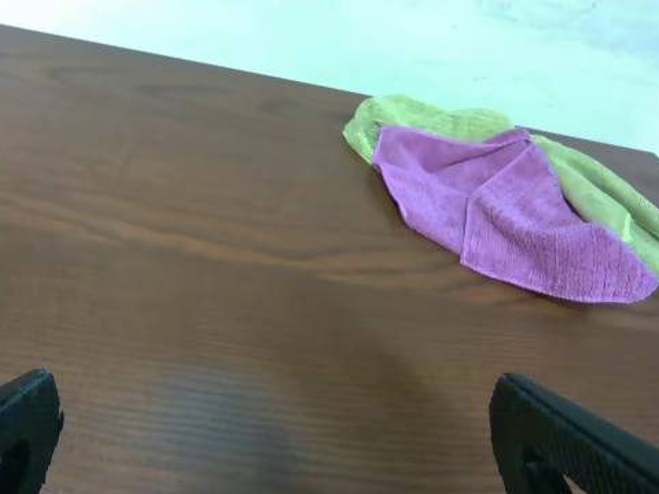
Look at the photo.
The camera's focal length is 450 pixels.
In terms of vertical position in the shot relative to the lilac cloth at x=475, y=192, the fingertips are further down.
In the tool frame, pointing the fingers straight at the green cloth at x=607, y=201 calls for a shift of 29 centimetres right and 5 centimetres down.
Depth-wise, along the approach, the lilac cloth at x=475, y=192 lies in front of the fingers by 31 centimetres.
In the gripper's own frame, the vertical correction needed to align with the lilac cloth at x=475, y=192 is 5 centimetres down.
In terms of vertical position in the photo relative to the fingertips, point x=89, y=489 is further down.
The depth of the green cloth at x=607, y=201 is 37 centimetres.
